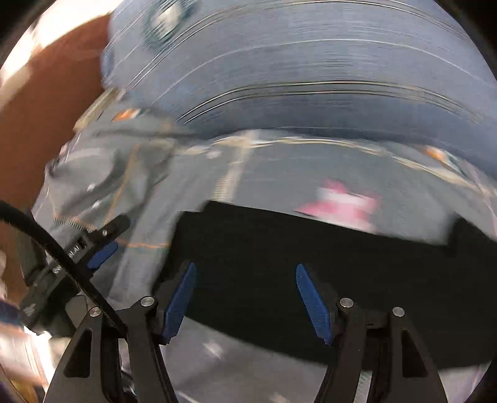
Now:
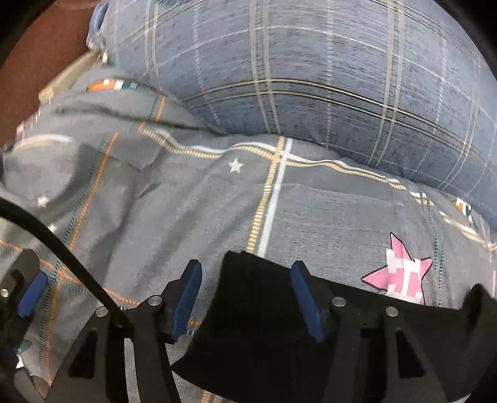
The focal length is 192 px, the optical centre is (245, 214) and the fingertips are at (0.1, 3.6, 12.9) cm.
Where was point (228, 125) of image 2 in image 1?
[212, 128]
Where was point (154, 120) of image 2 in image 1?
[163, 133]
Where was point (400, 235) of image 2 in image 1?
[345, 180]
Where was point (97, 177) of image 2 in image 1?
[127, 171]
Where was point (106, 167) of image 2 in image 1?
[133, 164]
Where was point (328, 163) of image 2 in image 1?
[282, 139]
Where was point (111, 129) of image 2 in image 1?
[134, 142]
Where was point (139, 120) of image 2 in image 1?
[153, 134]
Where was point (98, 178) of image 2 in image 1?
[128, 171]
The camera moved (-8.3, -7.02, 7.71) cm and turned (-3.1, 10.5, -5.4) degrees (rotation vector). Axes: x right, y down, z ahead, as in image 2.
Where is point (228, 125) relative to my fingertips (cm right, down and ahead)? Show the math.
Match in image 1: (212, 128)
Lens distortion: small
Without the rotation = (212, 128) rotated by (3.1, -10.5, 5.4) degrees = (182, 106)
Shift in x = 182 - 228 = -46 px
Pixels from centre = 182 - 245 = -63 px
Depth = (focal length * move right - pixels from centre * move ahead) / shift = (192 * (-8.3) - (-63) * 7.71) / (-46) = (-1593.6 - (-485.73)) / (-46) = -1107.87 / (-46) = 24.1 cm
Right of the camera ~ -2.2 cm
Down from the camera ~ -12.2 cm
From the fingertips = (right, down, depth) - fingertips = (-2.2, -12.2, 24.1) - (0.1, 3.6, 12.9) = (-2.3, -15.8, 11.2) cm
Between the fingers? no
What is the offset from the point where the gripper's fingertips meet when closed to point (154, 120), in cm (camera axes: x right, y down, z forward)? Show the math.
Match in image 1: (163, 133)
Lens distortion: large, but it has little effect on this depth
Without the rotation = (163, 133) rotated by (3.1, -10.5, 5.4) degrees = (124, 101)
Shift in x = 124 - 154 = -30 px
Pixels from centre = 124 - 245 = -121 px
Depth = (focal length * move right - pixels from centre * move ahead) / shift = (192 * (-8.3) - (-121) * 7.71) / (-30) = (-1593.6 - (-932.91)) / (-30) = -660.69 / (-30) = 22.0 cm
Right of the camera ~ -12.6 cm
Down from the camera ~ -13.1 cm
From the fingertips = (right, down, depth) - fingertips = (-12.6, -13.1, 22.0) - (0.1, 3.6, 12.9) = (-12.7, -16.7, 9.1) cm
Between the fingers? no
